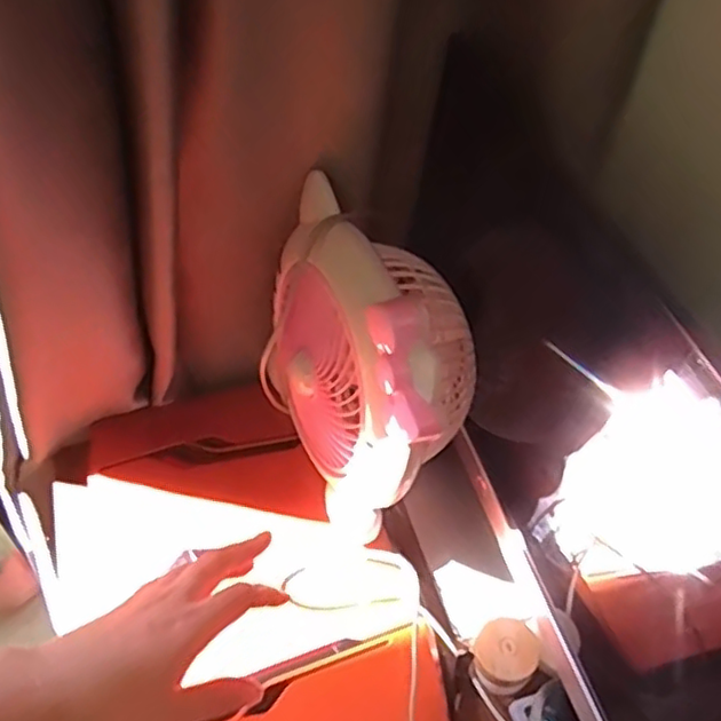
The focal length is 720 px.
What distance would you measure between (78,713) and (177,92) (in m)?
0.38

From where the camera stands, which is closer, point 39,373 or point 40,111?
point 40,111

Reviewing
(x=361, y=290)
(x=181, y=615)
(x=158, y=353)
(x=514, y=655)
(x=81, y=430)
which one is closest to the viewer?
(x=181, y=615)

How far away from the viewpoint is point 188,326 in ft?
2.30

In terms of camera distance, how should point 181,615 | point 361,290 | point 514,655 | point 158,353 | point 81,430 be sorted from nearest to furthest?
1. point 181,615
2. point 361,290
3. point 514,655
4. point 158,353
5. point 81,430

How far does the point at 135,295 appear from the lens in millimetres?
599

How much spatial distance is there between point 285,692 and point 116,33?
50.0 centimetres

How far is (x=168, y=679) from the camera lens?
1.236 ft

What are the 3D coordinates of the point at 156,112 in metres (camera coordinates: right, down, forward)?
(-0.135, -0.164, 0.475)

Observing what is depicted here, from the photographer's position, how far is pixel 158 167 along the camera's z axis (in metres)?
0.51

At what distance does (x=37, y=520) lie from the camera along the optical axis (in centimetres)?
79.6

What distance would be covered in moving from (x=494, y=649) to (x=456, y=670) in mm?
43

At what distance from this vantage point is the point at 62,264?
51.7cm

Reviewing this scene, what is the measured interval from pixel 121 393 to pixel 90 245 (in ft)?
0.74

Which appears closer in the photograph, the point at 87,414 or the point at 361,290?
the point at 361,290

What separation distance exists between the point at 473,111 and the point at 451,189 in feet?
0.24

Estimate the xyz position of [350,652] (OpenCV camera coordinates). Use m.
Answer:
(-0.008, 0.247, 0.606)

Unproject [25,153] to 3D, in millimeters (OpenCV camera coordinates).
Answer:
(-194, -120, 416)

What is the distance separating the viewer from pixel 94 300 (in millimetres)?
573

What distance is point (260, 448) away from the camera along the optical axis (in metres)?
0.74

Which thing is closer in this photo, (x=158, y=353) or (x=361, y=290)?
(x=361, y=290)

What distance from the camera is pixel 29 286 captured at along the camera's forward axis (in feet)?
1.71

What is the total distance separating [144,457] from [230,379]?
0.12m
